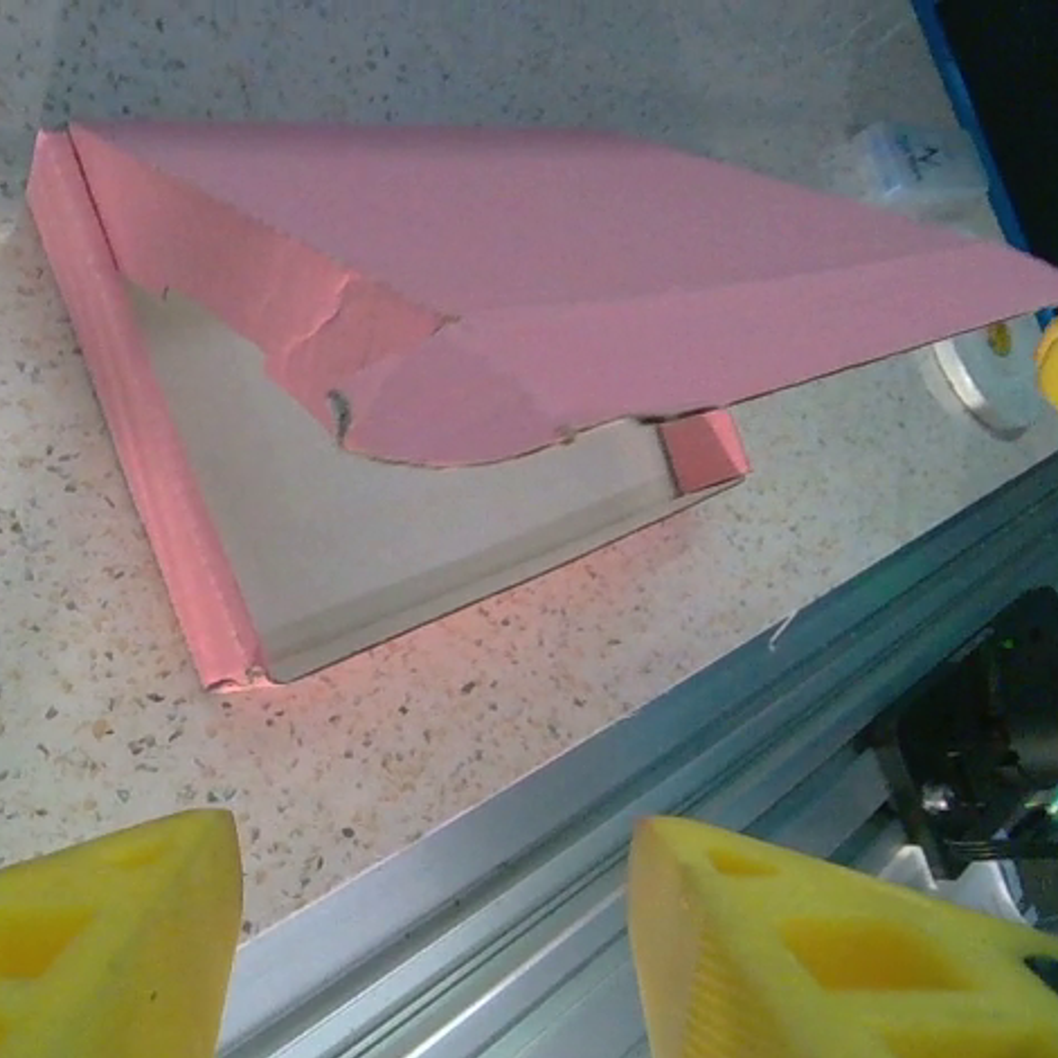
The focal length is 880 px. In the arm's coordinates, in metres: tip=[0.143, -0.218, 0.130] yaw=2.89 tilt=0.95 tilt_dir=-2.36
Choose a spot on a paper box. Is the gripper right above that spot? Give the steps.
Paper box: at (327, 316)
Going straight down, the gripper lands at: (109, 833)
Error right in the picture ≈ -0.002 m
Error up in the picture ≈ 0.078 m
Picture right, in the arm's axes = (cos(yaw), sin(yaw)) = (cos(2.89), sin(2.89)) = (-0.969, 0.249)
Picture up, in the arm's axes = (-sin(yaw), cos(yaw)) = (-0.249, -0.969)
Move = error right × picture right + error up × picture up = -0.002 × (-0.969, 0.249) + 0.078 × (-0.249, -0.969) = (-0.017, -0.076) m
New position = tip + move = (0.143, -0.218) + (-0.017, -0.076) = (0.126, -0.294) m
Distance to move = √((-0.017)² + (-0.076)²) = 0.078 m
Lined up (within 0.02 m)? 0.078 ≥ 0.02, so no
